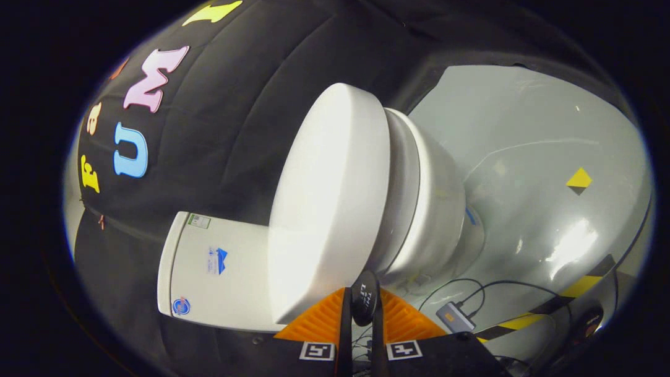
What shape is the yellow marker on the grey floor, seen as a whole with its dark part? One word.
Diamond

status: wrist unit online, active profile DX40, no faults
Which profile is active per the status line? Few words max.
Profile DX40

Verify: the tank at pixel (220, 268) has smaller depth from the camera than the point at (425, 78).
Yes

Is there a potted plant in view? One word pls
No

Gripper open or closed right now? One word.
Closed

